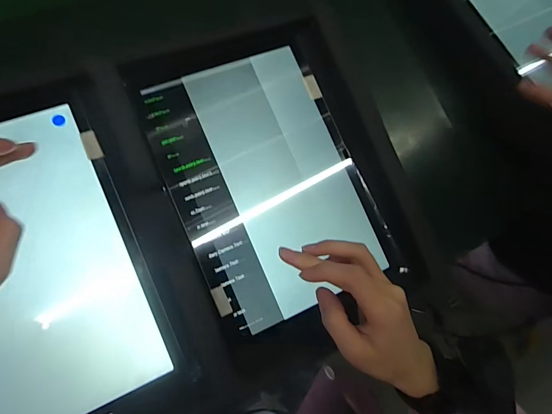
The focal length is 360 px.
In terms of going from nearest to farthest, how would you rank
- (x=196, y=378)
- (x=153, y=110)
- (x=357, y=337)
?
(x=357, y=337)
(x=196, y=378)
(x=153, y=110)

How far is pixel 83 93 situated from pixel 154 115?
0.184 feet

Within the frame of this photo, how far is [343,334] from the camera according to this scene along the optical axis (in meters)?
0.257

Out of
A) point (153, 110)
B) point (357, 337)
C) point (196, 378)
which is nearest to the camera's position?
point (357, 337)

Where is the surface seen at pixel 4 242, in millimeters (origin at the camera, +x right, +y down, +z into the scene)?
(-177, 23, 235)

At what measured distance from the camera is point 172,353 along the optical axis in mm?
285

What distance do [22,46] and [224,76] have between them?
0.540 ft

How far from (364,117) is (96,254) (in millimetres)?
270

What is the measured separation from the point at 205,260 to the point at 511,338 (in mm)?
528

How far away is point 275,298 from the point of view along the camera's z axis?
30.9 cm

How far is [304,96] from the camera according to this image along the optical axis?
34.3cm

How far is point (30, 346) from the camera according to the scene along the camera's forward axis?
11.14 inches

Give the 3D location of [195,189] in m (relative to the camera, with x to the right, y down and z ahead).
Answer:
(-0.070, -0.015, 0.311)

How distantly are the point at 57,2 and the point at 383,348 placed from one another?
404 millimetres

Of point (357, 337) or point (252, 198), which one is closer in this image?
point (357, 337)

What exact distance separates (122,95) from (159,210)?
100 mm

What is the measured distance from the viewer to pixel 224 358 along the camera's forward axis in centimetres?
29.1

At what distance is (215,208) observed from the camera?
312 mm

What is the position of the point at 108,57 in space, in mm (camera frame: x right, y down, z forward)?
(-143, -128, 309)

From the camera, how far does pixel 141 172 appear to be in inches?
11.87

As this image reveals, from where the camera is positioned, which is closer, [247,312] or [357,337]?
[357,337]

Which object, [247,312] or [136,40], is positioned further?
[136,40]

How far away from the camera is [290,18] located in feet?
1.120
